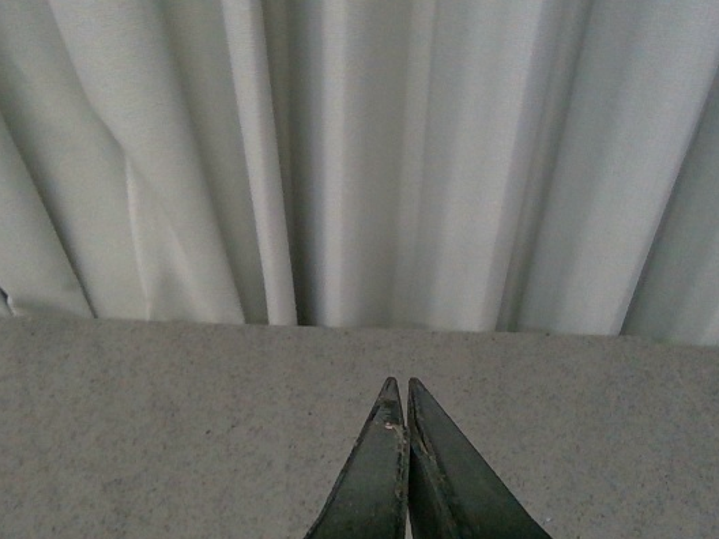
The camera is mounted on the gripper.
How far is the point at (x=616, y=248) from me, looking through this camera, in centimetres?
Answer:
50.5 centimetres, roughly.
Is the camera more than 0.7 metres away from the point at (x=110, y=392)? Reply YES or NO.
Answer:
NO.
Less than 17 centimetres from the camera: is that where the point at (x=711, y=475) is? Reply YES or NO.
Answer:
NO.
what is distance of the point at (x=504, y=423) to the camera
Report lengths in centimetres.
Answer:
44.5 centimetres from the camera.
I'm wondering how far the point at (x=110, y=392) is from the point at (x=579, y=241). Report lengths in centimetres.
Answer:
Just about 45.2 centimetres.
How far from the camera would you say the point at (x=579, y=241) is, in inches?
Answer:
It's roughly 20.8 inches from the lens.
